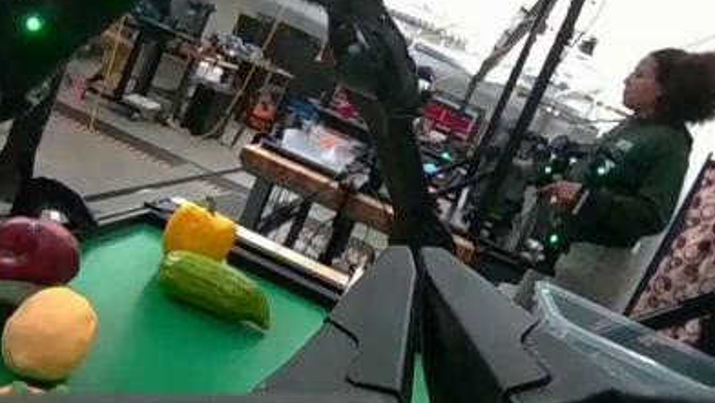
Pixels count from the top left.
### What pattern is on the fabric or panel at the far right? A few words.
Round, circle-like shapes

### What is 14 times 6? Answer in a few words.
It's 84

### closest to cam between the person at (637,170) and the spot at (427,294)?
spot at (427,294)

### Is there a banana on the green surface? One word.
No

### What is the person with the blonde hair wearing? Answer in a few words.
The hair is dark; a dark green top

